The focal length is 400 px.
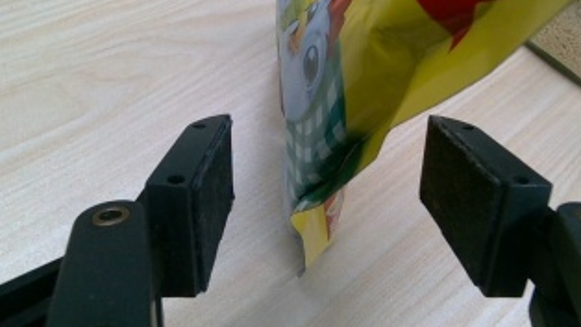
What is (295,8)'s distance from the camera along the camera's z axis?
0.102m

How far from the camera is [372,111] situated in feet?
0.239

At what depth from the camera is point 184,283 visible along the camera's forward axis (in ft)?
0.271

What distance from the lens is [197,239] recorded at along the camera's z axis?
3.17 inches

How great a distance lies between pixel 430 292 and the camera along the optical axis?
153 millimetres

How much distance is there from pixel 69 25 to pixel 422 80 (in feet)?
0.636

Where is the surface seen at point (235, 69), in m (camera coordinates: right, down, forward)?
(-0.027, -0.046, 0.195)

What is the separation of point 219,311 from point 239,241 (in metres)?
0.026

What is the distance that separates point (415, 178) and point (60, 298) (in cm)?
14.9

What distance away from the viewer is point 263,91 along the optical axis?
19.0 cm

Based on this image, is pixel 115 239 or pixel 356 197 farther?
pixel 356 197

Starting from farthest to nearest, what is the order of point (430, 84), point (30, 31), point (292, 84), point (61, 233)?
point (30, 31)
point (61, 233)
point (292, 84)
point (430, 84)

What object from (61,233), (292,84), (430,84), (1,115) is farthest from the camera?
(1,115)

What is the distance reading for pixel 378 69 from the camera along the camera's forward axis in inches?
2.61

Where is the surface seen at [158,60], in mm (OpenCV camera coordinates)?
(-63, -50, 191)

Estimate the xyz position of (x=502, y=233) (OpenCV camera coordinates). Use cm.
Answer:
(3.7, 1.2, 7.0)

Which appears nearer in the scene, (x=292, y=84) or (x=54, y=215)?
(x=292, y=84)

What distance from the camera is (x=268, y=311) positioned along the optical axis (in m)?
0.142

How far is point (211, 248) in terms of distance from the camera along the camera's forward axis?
0.291 feet

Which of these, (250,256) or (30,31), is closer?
(250,256)

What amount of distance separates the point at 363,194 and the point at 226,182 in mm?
82

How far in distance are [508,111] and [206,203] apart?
0.182 meters
